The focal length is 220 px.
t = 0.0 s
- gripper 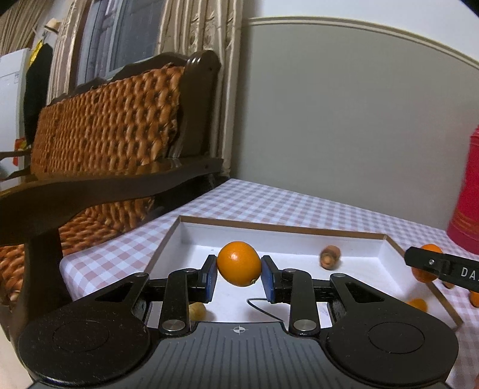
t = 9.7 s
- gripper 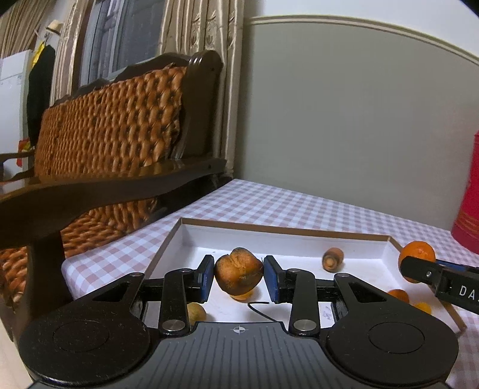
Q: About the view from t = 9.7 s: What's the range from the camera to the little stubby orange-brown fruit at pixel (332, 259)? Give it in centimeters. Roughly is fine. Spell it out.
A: Twenty-seven centimetres.
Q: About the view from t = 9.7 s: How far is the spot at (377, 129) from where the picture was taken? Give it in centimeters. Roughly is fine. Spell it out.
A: Forty-nine centimetres.
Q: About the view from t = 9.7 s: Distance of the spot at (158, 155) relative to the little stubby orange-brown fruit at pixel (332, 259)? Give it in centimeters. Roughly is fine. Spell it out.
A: Forty-eight centimetres.
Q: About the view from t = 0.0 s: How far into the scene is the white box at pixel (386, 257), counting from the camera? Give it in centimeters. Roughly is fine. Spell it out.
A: Twenty-nine centimetres.
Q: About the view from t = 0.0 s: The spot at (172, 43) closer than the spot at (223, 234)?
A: No.
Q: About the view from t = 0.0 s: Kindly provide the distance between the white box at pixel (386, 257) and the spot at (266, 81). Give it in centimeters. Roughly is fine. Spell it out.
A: Fifty-seven centimetres.
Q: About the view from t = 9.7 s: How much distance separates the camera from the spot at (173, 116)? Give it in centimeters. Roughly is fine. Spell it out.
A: Fifty-four centimetres.
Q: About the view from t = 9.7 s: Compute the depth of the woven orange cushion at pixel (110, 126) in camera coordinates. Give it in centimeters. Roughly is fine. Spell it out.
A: Sixty-six centimetres.
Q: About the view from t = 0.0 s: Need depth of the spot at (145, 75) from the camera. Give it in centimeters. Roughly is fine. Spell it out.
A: Fifty-eight centimetres.
